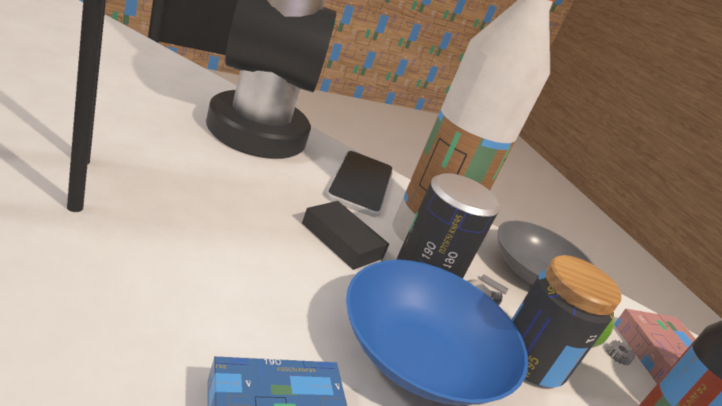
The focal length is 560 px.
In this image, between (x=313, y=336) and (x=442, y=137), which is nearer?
(x=313, y=336)

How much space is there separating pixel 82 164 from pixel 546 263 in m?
0.544

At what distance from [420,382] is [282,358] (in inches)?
4.62

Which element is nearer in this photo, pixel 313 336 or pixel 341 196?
pixel 313 336

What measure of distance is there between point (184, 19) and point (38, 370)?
1593 mm

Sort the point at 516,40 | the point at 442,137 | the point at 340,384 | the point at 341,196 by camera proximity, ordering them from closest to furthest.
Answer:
the point at 340,384 < the point at 516,40 < the point at 442,137 < the point at 341,196

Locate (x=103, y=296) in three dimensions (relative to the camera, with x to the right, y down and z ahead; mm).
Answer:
(-203, 74, 442)

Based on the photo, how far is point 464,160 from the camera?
0.590m

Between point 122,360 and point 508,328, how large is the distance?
32.8 cm

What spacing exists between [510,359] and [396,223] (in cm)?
22.6

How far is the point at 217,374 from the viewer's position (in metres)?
0.381

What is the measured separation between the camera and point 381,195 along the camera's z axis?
2.361 feet

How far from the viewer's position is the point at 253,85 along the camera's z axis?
69.7cm

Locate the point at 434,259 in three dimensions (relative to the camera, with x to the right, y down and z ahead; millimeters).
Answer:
(74, 57, 564)

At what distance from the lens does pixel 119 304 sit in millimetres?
440

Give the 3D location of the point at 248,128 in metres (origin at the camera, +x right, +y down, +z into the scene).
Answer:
(-0.140, -0.093, 0.696)

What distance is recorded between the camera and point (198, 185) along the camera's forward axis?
0.617m

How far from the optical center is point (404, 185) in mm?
784

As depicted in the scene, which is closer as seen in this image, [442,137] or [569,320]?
[569,320]

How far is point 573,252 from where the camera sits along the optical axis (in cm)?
72.0

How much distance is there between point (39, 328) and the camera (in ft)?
1.308

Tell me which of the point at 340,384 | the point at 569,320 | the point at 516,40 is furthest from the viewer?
the point at 516,40

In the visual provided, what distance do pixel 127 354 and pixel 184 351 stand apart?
0.040 meters
